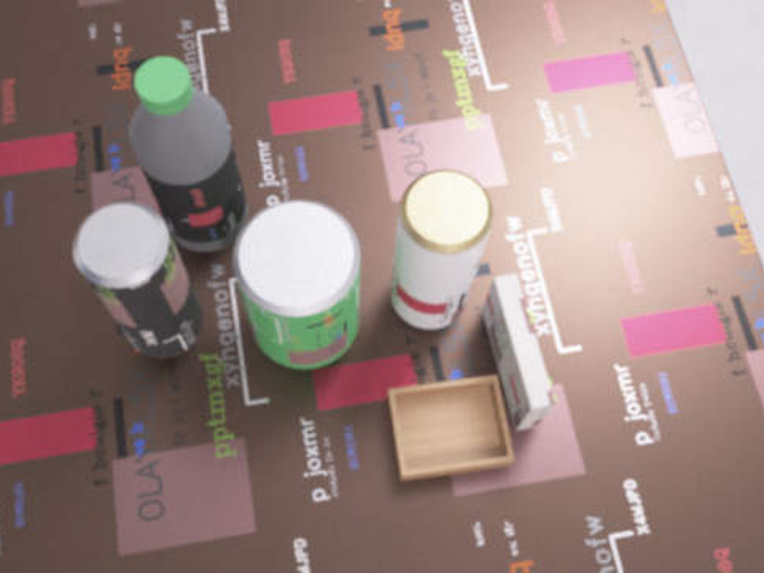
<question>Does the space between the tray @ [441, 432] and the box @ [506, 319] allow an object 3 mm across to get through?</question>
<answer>Yes</answer>
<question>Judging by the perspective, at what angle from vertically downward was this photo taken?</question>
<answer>22°</answer>
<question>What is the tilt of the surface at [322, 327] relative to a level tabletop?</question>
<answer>90°</answer>
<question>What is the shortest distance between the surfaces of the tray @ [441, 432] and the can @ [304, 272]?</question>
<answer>41 mm</answer>
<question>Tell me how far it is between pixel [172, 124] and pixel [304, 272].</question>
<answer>113 mm</answer>
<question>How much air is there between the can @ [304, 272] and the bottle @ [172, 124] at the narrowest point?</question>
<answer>42 mm</answer>
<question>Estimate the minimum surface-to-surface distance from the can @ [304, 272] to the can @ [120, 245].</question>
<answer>33 mm</answer>
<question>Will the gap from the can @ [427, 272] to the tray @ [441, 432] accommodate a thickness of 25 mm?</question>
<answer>Yes</answer>
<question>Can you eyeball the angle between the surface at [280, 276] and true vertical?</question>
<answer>90°</answer>
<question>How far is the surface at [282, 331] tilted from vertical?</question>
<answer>0°</answer>
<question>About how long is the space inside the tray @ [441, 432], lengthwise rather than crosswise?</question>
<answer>65 mm</answer>
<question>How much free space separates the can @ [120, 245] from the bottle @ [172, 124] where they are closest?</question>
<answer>30 mm</answer>
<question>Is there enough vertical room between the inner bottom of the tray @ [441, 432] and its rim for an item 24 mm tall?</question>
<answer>No</answer>
